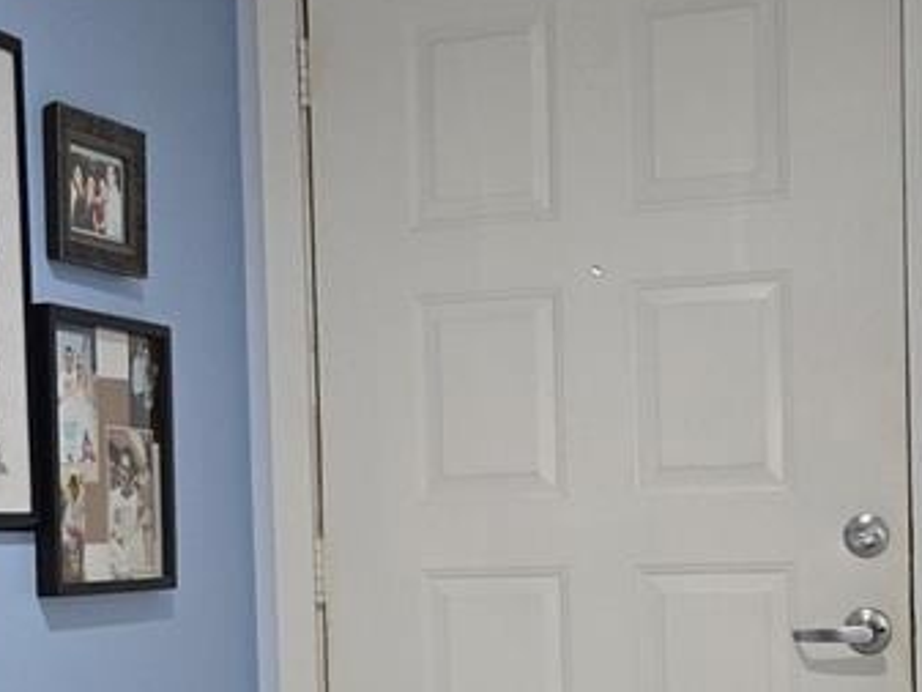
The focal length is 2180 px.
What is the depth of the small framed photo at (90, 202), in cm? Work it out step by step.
Endpoints: (95, 114), (95, 273)
Real size ≈ 23.1 cm
Apparent size = 273 − 114 = 159 px
Distance = focal length × real size / apparent size = 2180 × 23.1 / 159 = 316.7 cm
